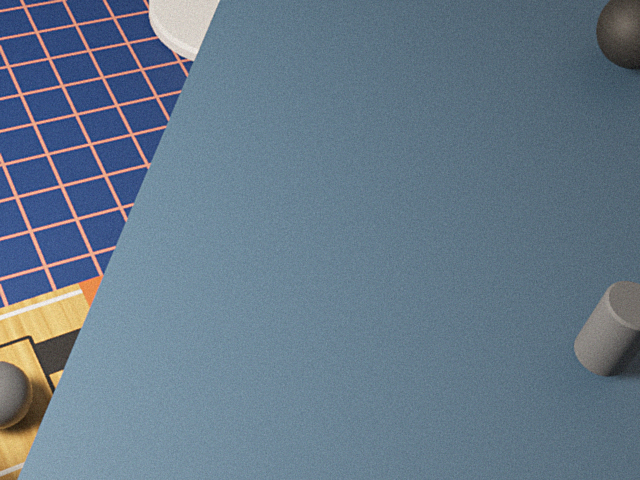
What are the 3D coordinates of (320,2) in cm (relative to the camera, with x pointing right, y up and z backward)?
(0.0, 12.0, -53.0)

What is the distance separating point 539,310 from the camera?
1.409 ft

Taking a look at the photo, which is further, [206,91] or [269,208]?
[206,91]

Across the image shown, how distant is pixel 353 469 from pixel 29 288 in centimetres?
38.0

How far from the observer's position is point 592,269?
448 mm

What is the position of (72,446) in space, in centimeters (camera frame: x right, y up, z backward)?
(-8.5, -7.1, -35.9)

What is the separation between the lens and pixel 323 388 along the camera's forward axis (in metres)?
0.390

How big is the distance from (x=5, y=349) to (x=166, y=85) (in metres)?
0.266

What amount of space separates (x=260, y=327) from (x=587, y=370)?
0.131 m

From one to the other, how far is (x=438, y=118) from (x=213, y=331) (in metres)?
0.162

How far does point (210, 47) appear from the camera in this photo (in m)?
0.496

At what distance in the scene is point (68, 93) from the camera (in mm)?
803

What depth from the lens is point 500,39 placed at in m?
0.535

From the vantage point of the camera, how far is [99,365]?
0.381m

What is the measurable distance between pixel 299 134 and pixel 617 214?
14.7 centimetres

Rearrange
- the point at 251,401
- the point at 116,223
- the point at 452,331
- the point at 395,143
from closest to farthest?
the point at 251,401, the point at 452,331, the point at 395,143, the point at 116,223

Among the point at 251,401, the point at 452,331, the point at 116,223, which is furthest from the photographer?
the point at 116,223

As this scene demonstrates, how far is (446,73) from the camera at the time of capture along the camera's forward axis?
51.2 centimetres

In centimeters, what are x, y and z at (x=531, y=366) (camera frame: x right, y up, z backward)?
(8.3, -5.0, -41.1)

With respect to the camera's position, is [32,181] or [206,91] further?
[32,181]

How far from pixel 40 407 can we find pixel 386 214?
0.295m

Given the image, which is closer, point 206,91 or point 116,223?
point 206,91

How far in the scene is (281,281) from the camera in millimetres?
417
